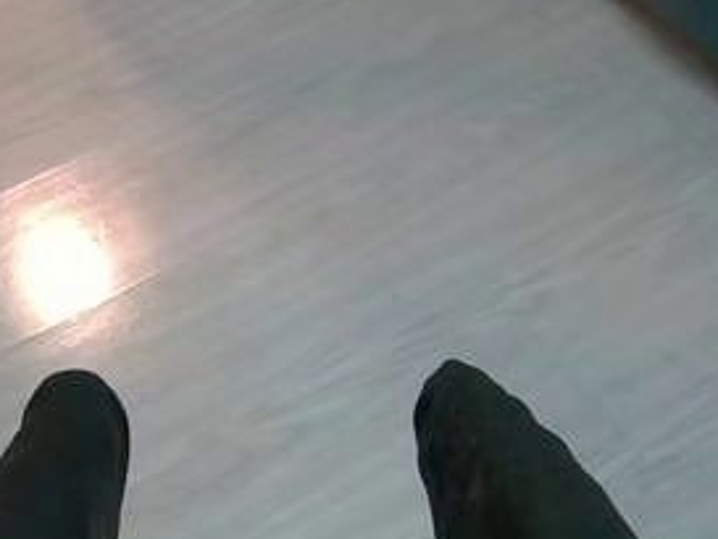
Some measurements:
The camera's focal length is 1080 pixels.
What's the camera depth reading for pixel (345, 32)? I need it in centimeters.
About 108.4cm.
For this image, determine the depth of pixel (251, 61). I need it in centimeters.
Maybe 107.4cm.
Is pixel (227, 479) or is pixel (377, 1) the farther one from the camera?
Pixel (377, 1) is the more distant one.
Where along the depth axis is pixel (671, 390), counting from the camera? I need it in centimeters.
I'd say 84.2cm.
Find the distance between pixel (24, 308) and the camera. I need it in centimeters.
The camera is 91.8cm from pixel (24, 308).
